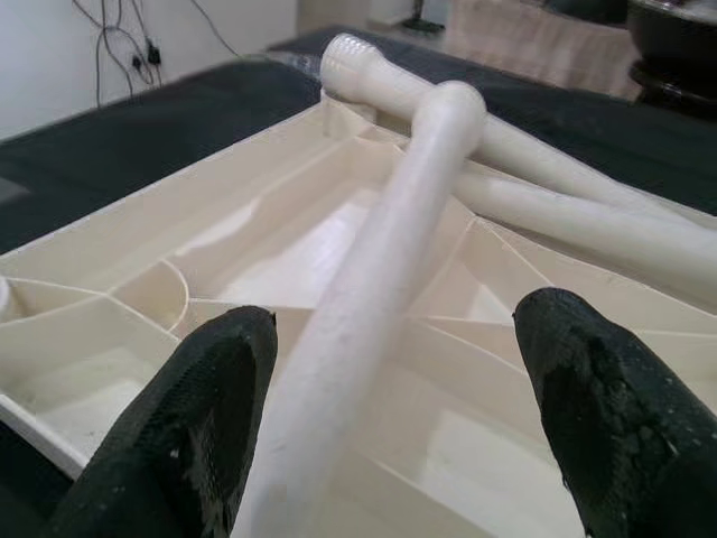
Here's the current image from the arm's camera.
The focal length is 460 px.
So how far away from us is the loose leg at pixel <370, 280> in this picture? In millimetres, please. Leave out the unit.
174
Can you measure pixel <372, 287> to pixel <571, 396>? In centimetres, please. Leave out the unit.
10.3
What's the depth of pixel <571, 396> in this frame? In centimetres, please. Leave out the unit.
7.5
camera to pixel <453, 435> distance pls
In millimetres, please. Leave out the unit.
184
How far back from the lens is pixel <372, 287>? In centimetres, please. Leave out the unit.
17.2
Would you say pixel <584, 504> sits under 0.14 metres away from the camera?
Yes
